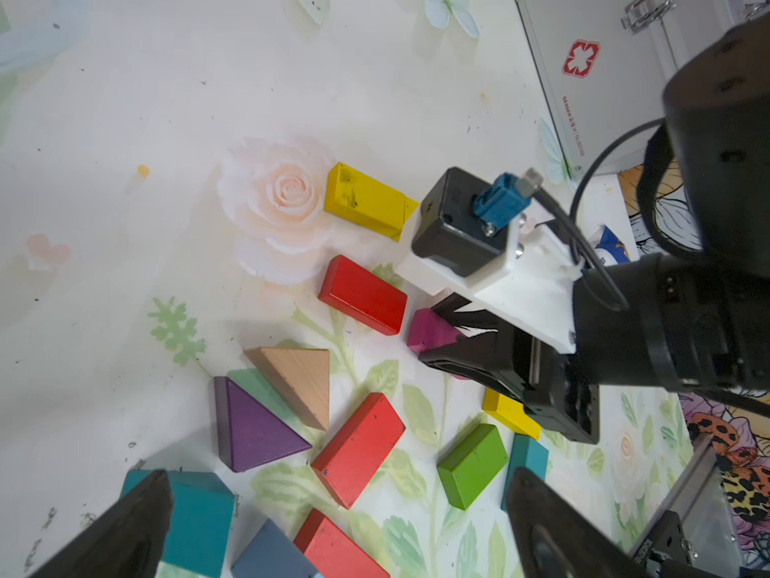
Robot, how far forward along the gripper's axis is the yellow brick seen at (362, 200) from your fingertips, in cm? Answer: About 18.4 cm, forward only.
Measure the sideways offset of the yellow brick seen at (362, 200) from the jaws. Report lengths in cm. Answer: 1.3 cm to the right, approximately.
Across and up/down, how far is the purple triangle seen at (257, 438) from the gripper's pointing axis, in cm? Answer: Shift 4.2 cm to the left and 4.4 cm down.
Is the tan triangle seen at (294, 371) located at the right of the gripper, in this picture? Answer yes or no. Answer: no
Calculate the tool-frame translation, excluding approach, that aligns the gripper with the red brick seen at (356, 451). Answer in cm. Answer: In the gripper's own frame, pointing the fingers straight at the red brick seen at (356, 451) calls for a shift of 0.7 cm to the right and 8.4 cm down.
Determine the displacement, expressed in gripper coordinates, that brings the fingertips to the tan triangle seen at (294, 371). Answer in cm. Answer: The TCP reaches the tan triangle seen at (294, 371) after a tool-frame translation of 2.6 cm to the left, 2.7 cm down and 8.3 cm forward.
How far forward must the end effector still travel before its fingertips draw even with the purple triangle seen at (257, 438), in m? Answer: About 0.056 m along the axis.
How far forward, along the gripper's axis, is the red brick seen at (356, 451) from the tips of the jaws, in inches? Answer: 3.3 in ahead.
